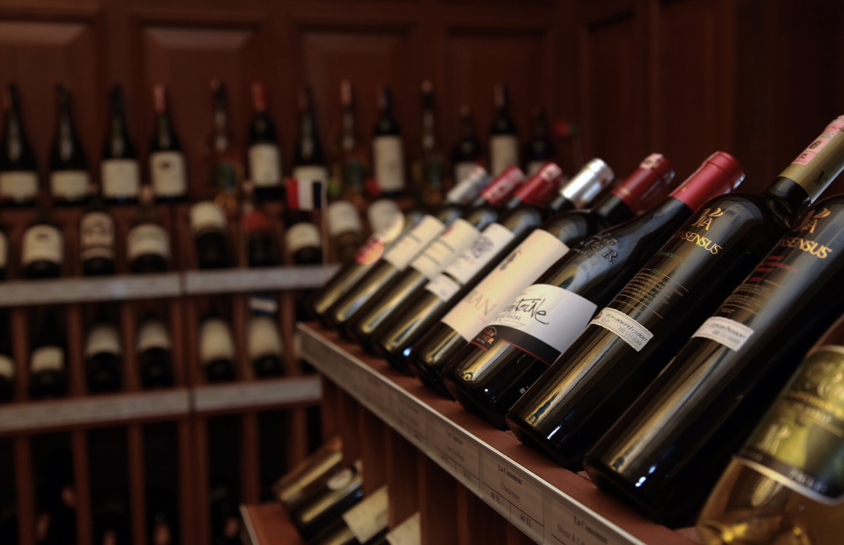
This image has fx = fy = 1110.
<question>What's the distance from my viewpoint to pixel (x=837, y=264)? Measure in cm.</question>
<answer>Pixel (x=837, y=264) appears at a camera distance of 68.6 cm.</answer>
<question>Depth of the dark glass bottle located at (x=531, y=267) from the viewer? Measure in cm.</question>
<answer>Judging by eye, the dark glass bottle located at (x=531, y=267) is 91.8 cm from the camera.</answer>
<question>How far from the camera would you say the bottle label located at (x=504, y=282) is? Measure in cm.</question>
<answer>From where the picture was taken, the bottle label located at (x=504, y=282) is about 91.8 cm away.</answer>
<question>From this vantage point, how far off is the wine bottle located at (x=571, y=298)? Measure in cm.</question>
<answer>The camera sees the wine bottle located at (x=571, y=298) at a depth of 83.8 cm.</answer>
